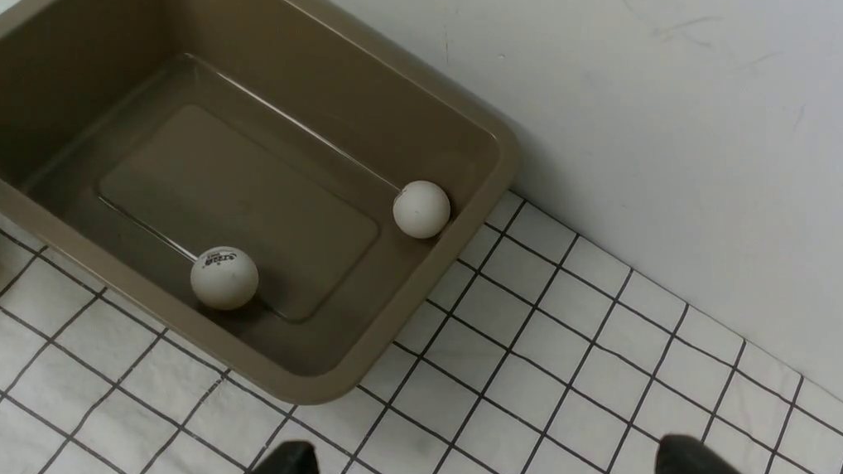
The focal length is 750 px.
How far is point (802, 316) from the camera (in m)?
0.509
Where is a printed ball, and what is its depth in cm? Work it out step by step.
Position in the image: (223, 278)
Endpoints: (190, 278), (258, 278)
Apparent size = 258 - 190 = 68 px
Real size: about 4.1 cm
Depth = focal length * real size / apparent size = 750 * 4.1 / 68 = 45.2 cm
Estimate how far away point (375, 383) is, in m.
0.490
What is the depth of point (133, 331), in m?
0.474
